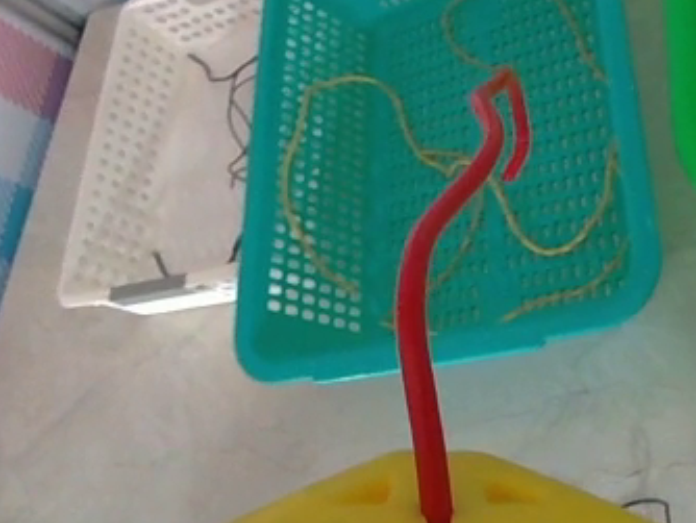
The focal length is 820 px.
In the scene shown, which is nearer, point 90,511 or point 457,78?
point 457,78

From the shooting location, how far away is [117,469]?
0.695 m

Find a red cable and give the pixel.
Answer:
(413,309)

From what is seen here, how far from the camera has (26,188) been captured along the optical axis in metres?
0.969

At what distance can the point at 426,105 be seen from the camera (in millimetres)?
612

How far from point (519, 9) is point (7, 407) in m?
0.590

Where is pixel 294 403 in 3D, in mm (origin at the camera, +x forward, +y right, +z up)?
(608, -37, -101)

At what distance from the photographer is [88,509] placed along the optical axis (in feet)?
2.301

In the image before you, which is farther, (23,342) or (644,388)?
(23,342)

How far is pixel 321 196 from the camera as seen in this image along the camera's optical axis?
0.579 m

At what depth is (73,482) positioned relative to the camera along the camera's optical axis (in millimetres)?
722

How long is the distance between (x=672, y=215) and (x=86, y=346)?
52.7 cm

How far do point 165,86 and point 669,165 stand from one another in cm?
48.9

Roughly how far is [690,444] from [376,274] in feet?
0.790

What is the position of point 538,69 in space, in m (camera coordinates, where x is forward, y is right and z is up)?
(0.561, 0.135, 0.135)

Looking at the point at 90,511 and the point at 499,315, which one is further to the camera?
the point at 90,511

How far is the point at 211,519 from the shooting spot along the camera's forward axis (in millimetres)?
624

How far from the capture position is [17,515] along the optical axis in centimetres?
75.0
